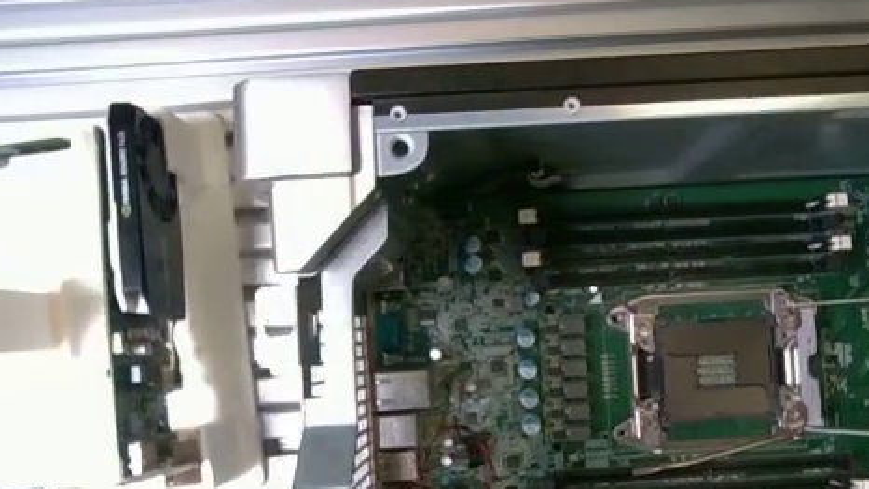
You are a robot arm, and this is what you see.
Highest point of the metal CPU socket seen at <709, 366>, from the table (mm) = 17
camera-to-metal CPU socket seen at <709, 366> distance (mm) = 360
